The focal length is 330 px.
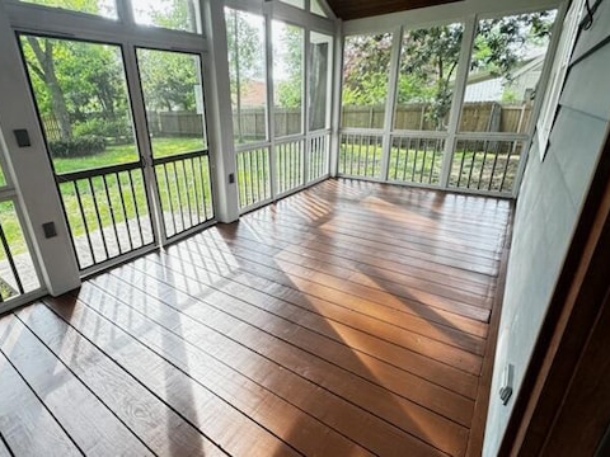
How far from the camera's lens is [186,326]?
80.6 inches

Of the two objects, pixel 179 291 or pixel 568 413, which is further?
pixel 179 291

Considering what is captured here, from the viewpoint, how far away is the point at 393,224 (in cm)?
382

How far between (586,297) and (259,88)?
390 centimetres

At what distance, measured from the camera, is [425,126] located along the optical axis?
501cm

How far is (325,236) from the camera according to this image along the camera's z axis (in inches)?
135

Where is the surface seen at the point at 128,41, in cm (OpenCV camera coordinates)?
(-140, -149, 245)

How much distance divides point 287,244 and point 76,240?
189cm

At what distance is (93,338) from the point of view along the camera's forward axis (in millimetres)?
1904

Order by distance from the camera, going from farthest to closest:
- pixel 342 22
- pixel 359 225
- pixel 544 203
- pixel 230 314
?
pixel 342 22, pixel 359 225, pixel 230 314, pixel 544 203

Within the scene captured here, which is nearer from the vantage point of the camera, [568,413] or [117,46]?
[568,413]

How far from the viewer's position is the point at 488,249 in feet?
10.7

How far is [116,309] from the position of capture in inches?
86.1

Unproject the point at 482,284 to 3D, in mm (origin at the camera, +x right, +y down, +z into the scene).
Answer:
(1320, 429, 2654)

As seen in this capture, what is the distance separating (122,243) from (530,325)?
3028 mm

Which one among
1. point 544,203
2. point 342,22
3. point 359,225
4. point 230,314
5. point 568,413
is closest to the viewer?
point 568,413

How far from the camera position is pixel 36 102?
2.01 metres

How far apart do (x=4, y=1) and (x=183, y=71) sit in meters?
1.42

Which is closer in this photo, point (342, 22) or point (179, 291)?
point (179, 291)

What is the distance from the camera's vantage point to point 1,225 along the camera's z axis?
2.05 m

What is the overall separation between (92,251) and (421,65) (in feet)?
15.4

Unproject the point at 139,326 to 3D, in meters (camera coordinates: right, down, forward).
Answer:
(-1.09, 0.64, 2.03)

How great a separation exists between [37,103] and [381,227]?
3.23m
